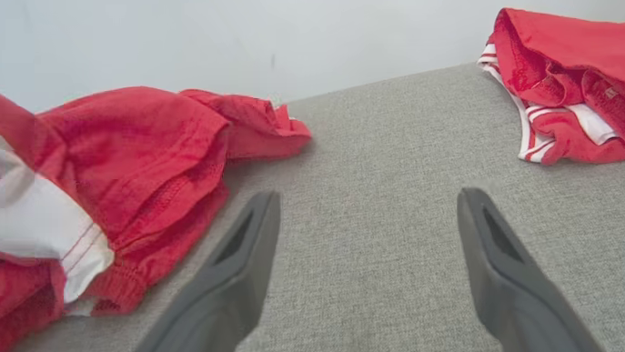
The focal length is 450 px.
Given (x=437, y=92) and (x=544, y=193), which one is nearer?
(x=544, y=193)

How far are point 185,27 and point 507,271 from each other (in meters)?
0.562

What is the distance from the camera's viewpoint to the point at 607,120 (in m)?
0.221

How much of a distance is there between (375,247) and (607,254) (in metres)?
0.106

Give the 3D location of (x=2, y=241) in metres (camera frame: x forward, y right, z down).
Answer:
(0.213, -0.135, 0.029)

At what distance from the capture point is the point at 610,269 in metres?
0.165

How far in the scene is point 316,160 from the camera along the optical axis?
0.989ft

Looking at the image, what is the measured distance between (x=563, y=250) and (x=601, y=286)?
0.023 m

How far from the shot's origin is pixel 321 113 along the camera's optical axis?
0.381 meters

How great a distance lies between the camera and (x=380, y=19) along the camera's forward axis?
53.3 cm

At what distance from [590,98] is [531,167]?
0.055m

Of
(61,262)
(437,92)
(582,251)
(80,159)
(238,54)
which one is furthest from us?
(238,54)

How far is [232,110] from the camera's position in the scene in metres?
0.271

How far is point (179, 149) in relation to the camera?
0.264m

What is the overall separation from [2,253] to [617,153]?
301 mm

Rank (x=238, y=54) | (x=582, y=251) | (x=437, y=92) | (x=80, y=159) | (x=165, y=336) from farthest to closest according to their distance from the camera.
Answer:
(x=238, y=54)
(x=437, y=92)
(x=80, y=159)
(x=582, y=251)
(x=165, y=336)

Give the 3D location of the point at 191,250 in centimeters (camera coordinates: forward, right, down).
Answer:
(25.6, -6.5, 4.1)

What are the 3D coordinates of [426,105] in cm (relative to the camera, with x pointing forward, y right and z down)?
(33.2, 8.8, -5.5)

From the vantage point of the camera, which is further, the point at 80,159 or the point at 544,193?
the point at 80,159

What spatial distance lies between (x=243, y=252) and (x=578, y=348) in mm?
63

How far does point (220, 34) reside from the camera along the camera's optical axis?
0.569 metres

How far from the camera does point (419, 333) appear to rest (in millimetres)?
173

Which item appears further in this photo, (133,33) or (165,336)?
(133,33)
